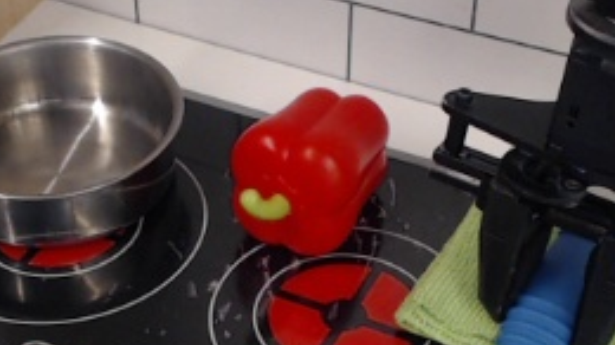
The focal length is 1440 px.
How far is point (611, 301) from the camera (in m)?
0.437
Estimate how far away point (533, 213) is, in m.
0.440
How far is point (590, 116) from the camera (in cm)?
41.3
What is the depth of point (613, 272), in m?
0.431
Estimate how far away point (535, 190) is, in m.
0.442
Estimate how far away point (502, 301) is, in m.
0.461
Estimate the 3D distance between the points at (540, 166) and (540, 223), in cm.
2.1
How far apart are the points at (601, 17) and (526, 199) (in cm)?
6.3
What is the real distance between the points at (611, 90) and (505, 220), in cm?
5.6
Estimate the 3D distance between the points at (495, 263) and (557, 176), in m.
0.033
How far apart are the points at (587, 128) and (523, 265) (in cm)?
6.0
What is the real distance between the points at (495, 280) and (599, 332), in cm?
3.6
